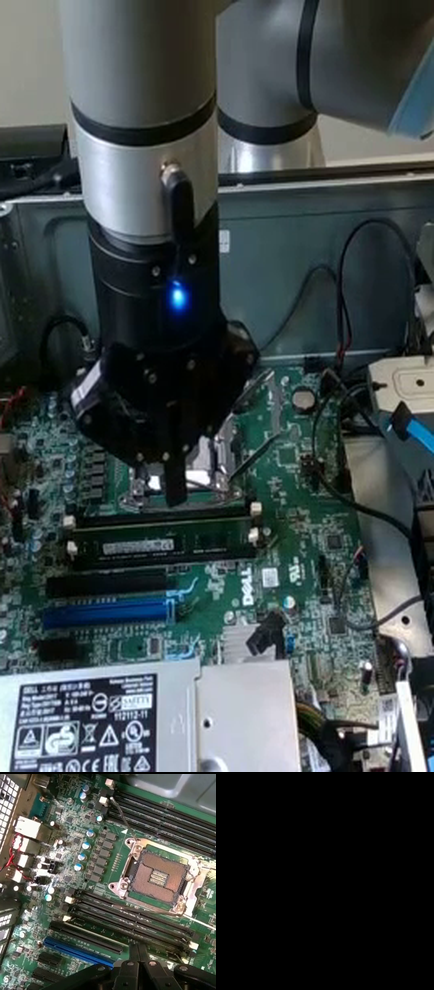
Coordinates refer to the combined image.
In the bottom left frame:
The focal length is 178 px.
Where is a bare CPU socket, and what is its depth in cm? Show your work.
Location: (160, 876)
Endpoints: (135, 869), (182, 886)
Size in pixels = sqrt((182 - 135)^2 + (886 - 869)^2) = 50 px
Real size ≈ 5.8 cm
Depth = focal length * real size / size in pixels = 178 * 5.8 / 50 = 20.6 cm
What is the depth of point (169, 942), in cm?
20.7
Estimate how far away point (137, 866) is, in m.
0.208
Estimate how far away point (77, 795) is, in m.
0.210
